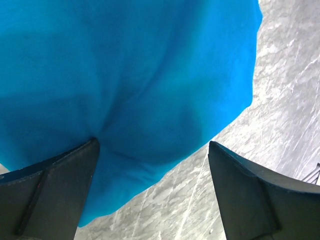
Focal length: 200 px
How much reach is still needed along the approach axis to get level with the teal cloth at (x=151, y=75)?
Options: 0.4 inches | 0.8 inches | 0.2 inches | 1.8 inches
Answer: 1.8 inches
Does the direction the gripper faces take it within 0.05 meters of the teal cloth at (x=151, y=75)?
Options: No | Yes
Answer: Yes
